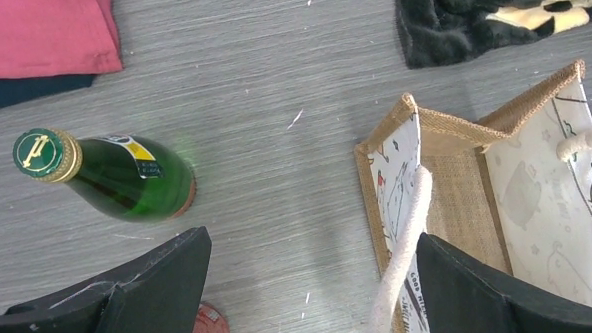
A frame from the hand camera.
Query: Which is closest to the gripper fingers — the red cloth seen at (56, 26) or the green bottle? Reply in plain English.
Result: The green bottle is closer.
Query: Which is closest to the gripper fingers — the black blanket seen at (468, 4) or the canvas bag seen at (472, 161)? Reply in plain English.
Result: The canvas bag is closer.
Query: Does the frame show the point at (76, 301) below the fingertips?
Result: Yes.
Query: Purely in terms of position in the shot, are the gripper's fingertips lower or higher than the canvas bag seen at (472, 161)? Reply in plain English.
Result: The gripper's fingertips are lower in the shot.
